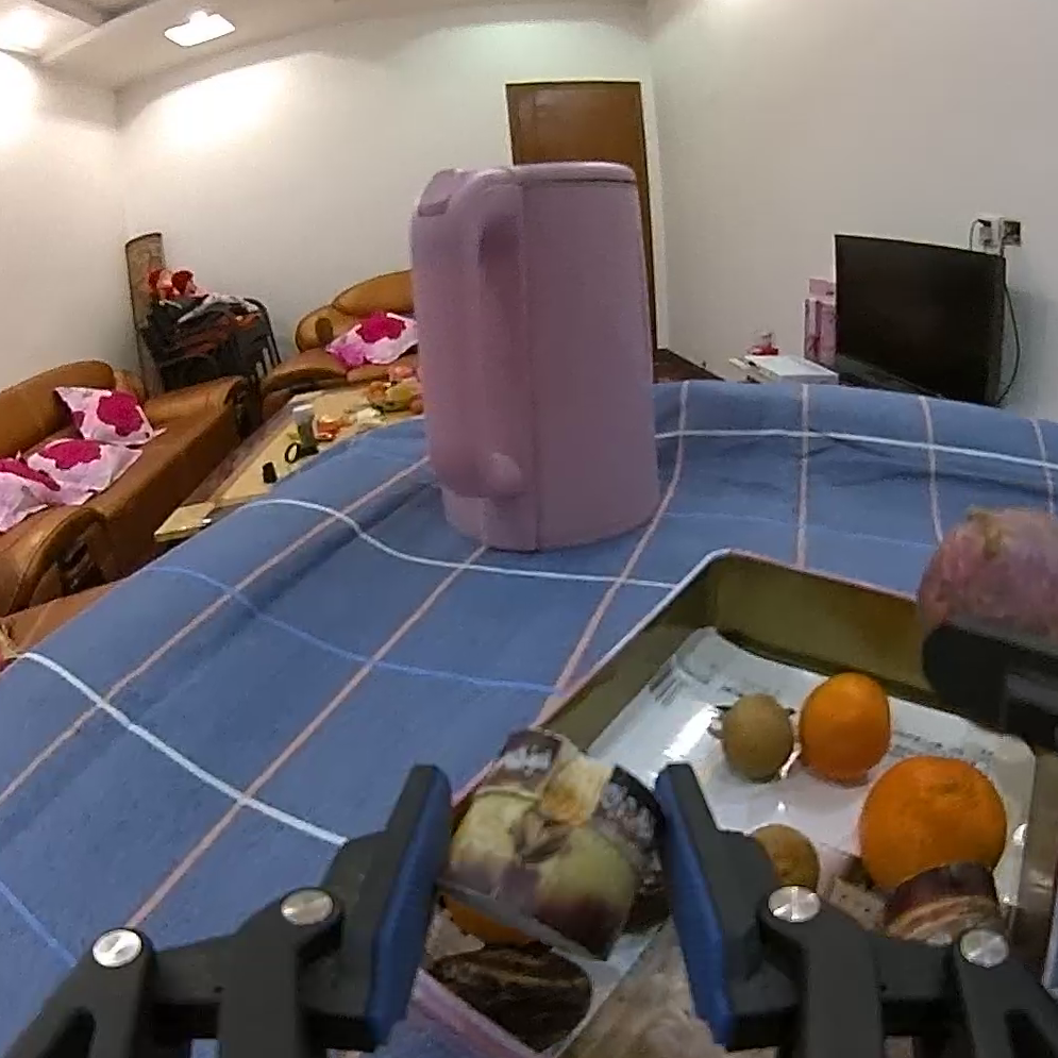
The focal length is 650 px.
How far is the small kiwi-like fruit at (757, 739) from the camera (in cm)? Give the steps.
Actual size ≈ 2.9 cm
Edges: (757, 694), (757, 781)
Apparent size = 781 - 694 = 87 px
Depth = focal length * actual size / apparent size = 650 * 2.9 / 87 = 21.7 cm
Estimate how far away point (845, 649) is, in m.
0.24
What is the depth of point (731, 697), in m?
0.24
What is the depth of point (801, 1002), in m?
0.06
